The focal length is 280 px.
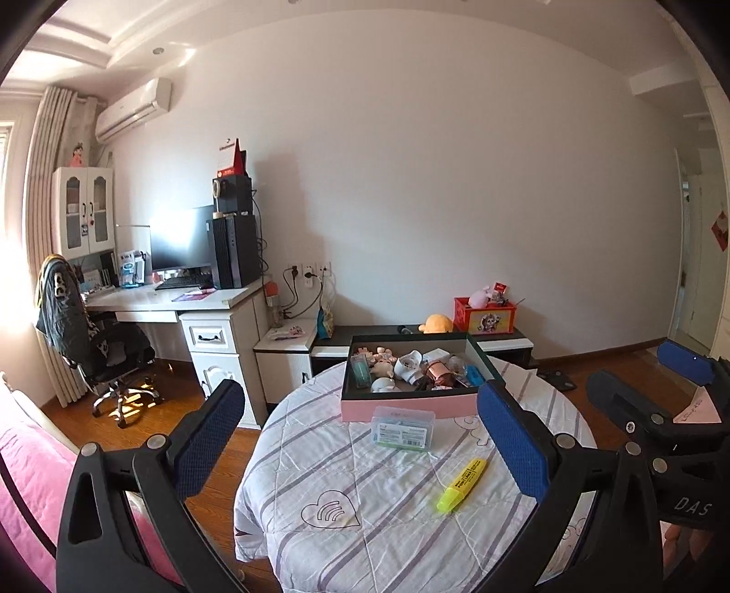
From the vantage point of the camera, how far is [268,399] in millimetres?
1467

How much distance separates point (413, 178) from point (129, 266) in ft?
7.106

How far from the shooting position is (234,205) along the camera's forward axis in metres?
1.291

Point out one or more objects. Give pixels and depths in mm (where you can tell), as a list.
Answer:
- small clear plastic case (403, 428)
- round table (388, 525): 245 mm
- yellow highlighter (462, 485): 280 mm
- shallow rectangular box (411, 406)

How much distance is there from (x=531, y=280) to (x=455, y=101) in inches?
49.42

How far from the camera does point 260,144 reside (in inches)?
57.69

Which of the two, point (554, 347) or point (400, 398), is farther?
point (554, 347)

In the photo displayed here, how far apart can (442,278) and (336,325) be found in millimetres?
704

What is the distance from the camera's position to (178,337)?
73.84 inches

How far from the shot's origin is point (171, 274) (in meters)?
1.651

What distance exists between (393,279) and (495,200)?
81.1 cm

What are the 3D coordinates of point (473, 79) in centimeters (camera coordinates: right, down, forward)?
(74.6, -143.8, 128.8)

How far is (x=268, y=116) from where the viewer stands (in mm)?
1417

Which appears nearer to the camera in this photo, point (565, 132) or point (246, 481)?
point (246, 481)

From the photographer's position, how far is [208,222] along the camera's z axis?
4.057 feet

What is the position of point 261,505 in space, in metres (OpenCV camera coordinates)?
(-0.126, 0.266, 0.277)

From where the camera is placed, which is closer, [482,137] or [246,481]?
[246,481]

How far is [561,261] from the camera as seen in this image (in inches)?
60.98
